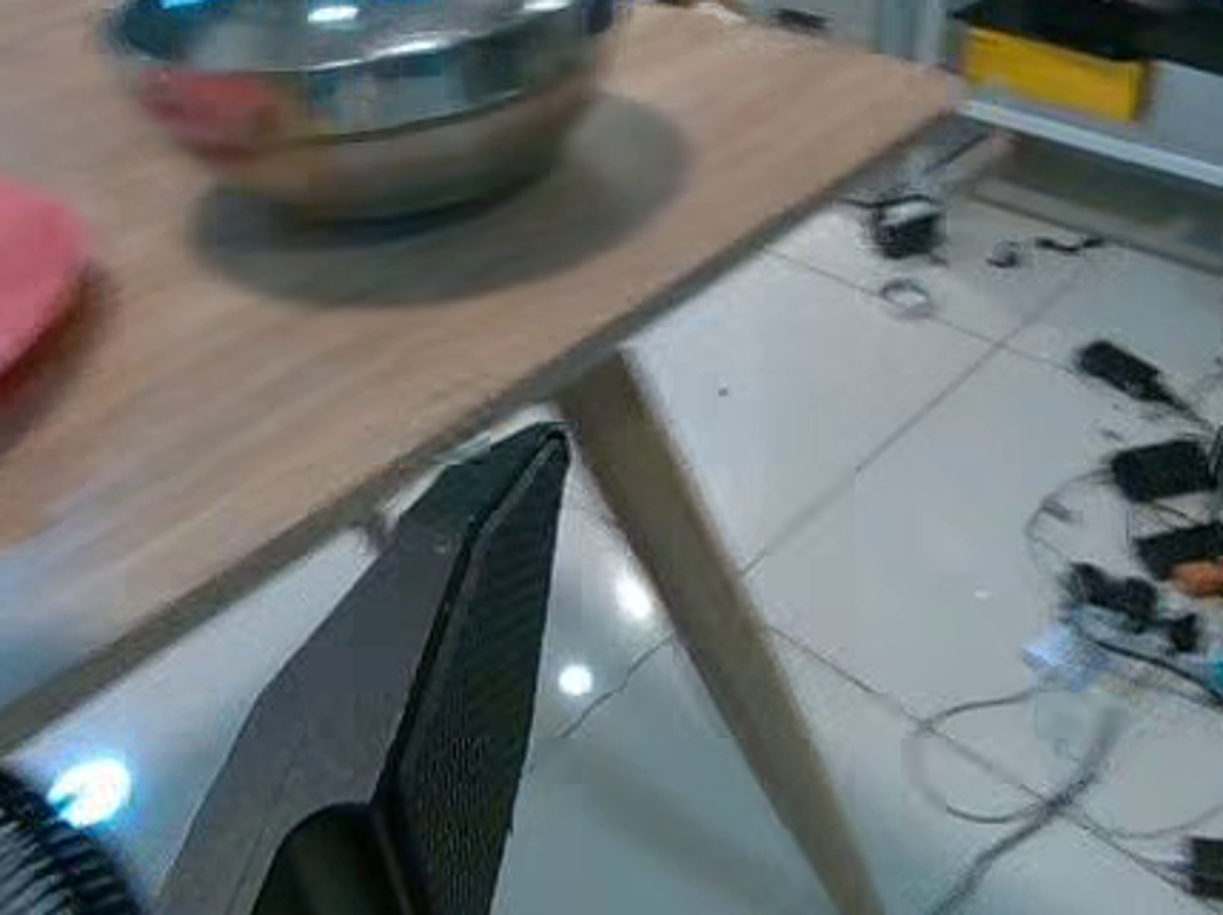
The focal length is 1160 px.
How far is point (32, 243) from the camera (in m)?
0.397
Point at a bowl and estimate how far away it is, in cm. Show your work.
Location: (400, 58)
Opposite edges: (141, 104), (611, 26)
Size in pixels = sqrt((611 - 141)^2 + (104 - 26)^2) = 476 px
Actual size: about 15.0 cm
Distance = focal length * actual size / size in pixels = 1160 * 15.0 / 476 = 36.6 cm
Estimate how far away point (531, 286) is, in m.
0.376
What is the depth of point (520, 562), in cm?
8.9
